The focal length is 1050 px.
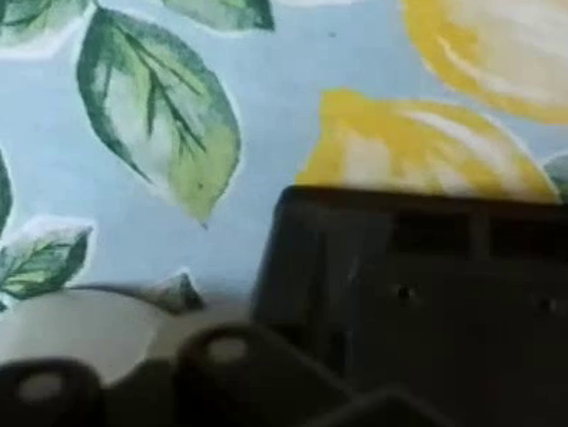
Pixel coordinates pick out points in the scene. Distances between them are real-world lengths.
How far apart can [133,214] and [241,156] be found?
1.35 inches

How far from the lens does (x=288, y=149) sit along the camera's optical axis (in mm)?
264

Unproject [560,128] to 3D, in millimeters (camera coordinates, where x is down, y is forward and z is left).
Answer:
(-20, 247, -67)

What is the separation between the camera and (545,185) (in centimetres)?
25.5

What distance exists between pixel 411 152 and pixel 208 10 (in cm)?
6.0

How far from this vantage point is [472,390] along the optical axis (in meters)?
0.219

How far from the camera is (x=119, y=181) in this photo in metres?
0.277

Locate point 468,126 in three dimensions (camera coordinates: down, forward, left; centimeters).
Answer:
(-2.1, 25.1, -4.5)

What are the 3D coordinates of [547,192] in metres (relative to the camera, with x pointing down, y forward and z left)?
(-0.005, 0.256, -0.066)

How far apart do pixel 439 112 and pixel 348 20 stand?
1.25 inches

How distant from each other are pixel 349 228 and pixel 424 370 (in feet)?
0.148

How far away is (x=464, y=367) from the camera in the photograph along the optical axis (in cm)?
21.9

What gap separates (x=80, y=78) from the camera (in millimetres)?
264

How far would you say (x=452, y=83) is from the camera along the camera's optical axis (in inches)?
9.70

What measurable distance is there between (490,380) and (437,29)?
0.081m

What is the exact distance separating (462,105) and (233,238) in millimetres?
72

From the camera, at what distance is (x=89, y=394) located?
11.2cm

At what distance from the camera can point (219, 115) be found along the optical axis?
26.3 centimetres
